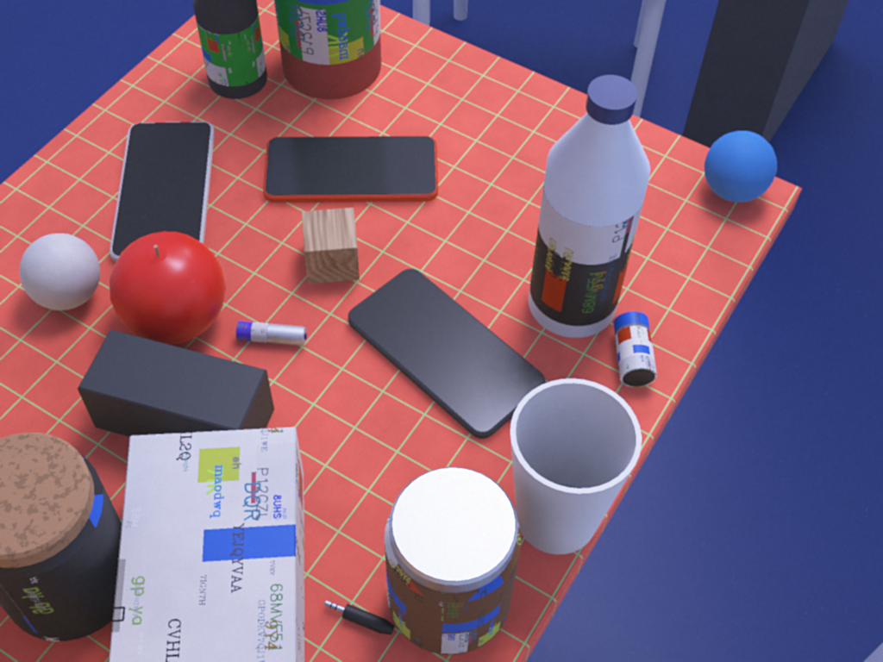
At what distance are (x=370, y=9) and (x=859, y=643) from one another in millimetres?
1197

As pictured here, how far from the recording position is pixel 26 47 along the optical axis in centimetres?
231.3

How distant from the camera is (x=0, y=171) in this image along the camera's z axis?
2.12 meters

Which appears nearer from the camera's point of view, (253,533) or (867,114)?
(253,533)

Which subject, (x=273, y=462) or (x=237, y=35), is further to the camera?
(x=237, y=35)

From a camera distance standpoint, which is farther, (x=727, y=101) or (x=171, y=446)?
(x=727, y=101)

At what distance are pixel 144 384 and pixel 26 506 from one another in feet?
0.48

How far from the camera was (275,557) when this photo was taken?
2.230ft

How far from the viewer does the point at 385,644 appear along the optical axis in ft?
2.35

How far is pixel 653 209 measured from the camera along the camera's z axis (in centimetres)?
92.6

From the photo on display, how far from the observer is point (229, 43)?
0.94 m

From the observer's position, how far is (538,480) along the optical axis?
2.163ft

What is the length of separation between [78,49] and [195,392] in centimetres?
176.7

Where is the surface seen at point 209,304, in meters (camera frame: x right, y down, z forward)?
(-0.164, -0.019, 0.807)

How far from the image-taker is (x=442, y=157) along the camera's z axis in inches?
37.60

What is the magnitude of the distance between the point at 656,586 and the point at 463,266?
94.9 centimetres

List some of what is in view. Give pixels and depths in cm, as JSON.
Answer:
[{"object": "phone", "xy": [446, 352], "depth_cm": 83.4}, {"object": "cup", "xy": [570, 454], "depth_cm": 75.4}]

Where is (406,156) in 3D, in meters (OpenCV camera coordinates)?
(-0.029, -0.144, 0.944)
